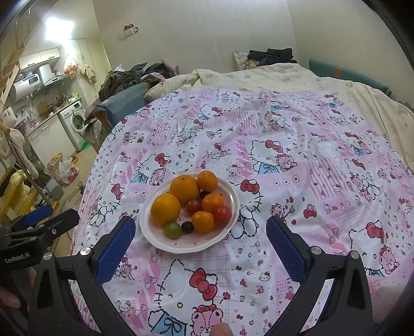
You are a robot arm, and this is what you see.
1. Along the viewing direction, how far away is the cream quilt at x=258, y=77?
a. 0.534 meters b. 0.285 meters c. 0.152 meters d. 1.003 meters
d. 1.003 meters
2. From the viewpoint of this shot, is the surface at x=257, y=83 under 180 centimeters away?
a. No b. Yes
b. Yes
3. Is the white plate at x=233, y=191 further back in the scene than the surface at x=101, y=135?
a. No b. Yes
a. No
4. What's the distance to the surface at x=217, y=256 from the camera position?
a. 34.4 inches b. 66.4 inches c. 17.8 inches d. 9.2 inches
d. 9.2 inches
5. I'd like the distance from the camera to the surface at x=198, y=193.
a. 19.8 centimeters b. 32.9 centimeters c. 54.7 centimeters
b. 32.9 centimeters
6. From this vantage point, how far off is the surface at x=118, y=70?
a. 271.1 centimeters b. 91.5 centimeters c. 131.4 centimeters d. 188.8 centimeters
b. 91.5 centimeters
